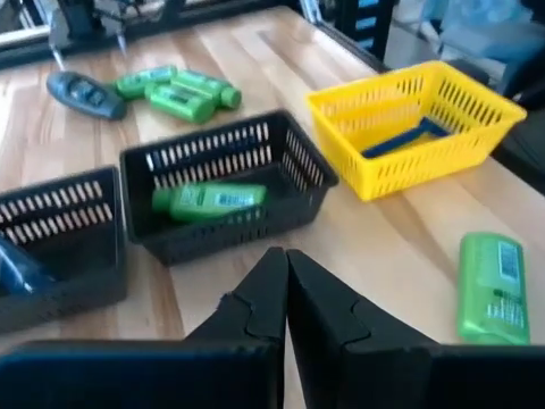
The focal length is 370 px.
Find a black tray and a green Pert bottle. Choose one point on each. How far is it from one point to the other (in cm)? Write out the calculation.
Black tray: at (257, 151), depth ≈ 36.0 cm
Green Pert bottle: at (492, 284), depth ≈ 23.6 cm
Gap across the image ≈ 18.3 cm
Depth gap = 36.0 - 23.6 = 12.4 cm
Distance = sqrt(gap across the image^2 + depth gap^2) = sqrt(18.3^2 + 12.4^2) = 22.1 cm
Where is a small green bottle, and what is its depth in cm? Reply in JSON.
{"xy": [176, 100], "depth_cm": 44.3}
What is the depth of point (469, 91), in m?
0.356
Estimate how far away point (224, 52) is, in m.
0.585
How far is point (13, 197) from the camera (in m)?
0.301
